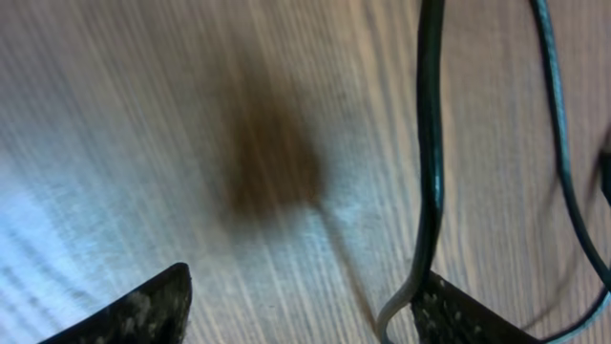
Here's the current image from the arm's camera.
Quick sanity check: point column 243, row 62 more than 8in out from the camera? Yes or no?

no

Quick sanity check: point column 271, row 115 more than 3in out from the camera? Yes or no?

yes

Quick sanity check: point column 412, row 206 more than 3in out from the camera? Yes or no?

yes

Quick sanity check: point column 299, row 144 more than 2in out from the camera? Yes or no?

yes

Quick sanity check: point column 220, row 136 more than 9in out from the camera? Yes or no?

no

Quick sanity check: point column 462, row 316 more than 1.5in out from the camera? Yes or no?

yes

What's the camera depth reading for point column 35, row 304? Report lengths in inches.

4.5in

Any idea how far point column 271, row 115 is from point column 462, row 316? Report lengths in inches.

3.5in

